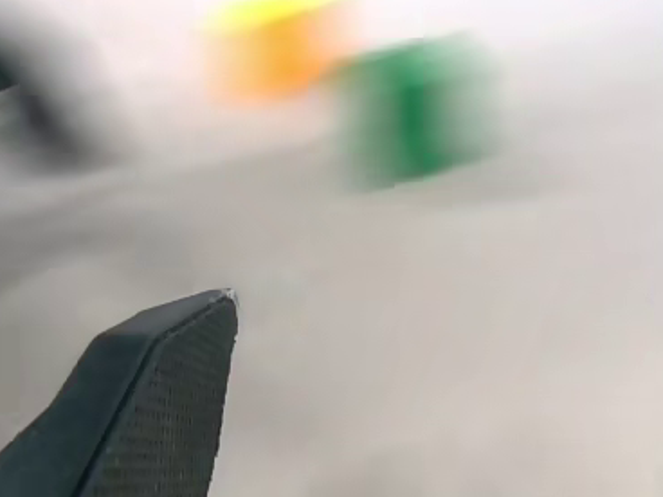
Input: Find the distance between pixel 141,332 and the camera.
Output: 81 mm
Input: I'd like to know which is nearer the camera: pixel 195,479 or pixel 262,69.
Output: pixel 195,479
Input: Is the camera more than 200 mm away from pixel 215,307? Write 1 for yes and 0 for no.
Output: 0
